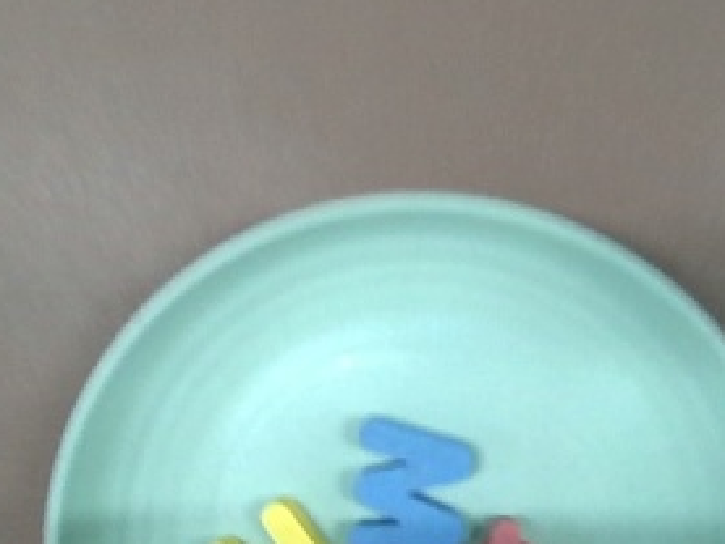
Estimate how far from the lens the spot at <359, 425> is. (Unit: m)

About 0.280 m.

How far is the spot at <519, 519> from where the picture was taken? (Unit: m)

About 0.276 m.

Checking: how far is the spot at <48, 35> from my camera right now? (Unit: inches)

About 11.6 in.

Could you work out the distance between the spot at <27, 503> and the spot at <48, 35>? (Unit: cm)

About 13.6 cm.

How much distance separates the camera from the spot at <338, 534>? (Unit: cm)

About 28.2 cm.

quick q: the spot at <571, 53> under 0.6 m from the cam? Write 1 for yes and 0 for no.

1

